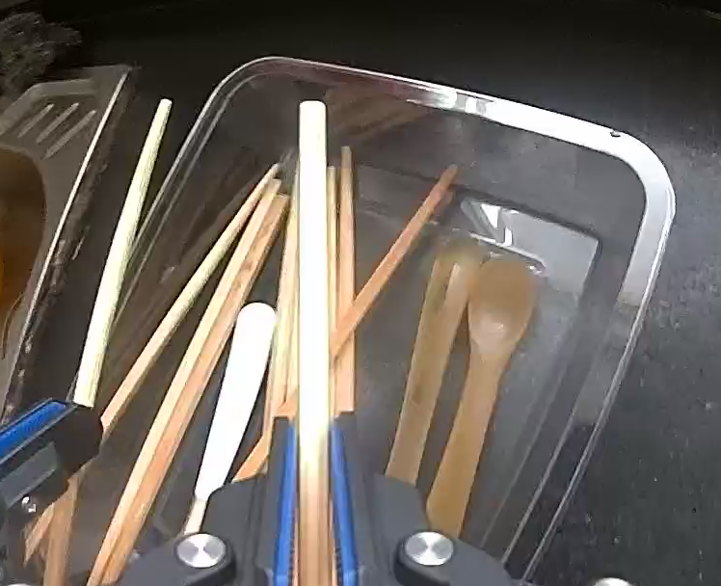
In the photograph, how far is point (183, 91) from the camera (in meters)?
0.34

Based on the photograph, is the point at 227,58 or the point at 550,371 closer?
the point at 550,371

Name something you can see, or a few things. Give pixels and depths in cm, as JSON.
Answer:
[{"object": "white utensil", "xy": [237, 373], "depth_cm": 26.3}, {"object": "tray", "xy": [647, 180], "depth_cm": 18.8}]

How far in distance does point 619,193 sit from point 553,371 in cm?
7.4

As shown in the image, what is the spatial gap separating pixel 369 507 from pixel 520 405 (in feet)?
0.48

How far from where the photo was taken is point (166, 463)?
9.55 inches

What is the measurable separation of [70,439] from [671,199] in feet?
0.69

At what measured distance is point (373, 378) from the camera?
0.25 metres

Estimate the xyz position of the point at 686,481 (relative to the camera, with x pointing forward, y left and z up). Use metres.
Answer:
(0.198, -0.129, -0.073)

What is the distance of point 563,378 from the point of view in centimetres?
22.5

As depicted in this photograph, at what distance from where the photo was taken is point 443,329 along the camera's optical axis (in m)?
0.24

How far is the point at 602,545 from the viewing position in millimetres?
203

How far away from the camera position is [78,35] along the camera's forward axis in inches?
15.76

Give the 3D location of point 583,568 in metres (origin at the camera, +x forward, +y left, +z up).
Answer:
(0.203, -0.089, -0.107)

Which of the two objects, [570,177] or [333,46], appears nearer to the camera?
[570,177]

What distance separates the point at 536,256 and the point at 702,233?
75 millimetres

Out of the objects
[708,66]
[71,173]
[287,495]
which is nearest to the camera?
[287,495]

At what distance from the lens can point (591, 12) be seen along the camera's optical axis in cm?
26.3
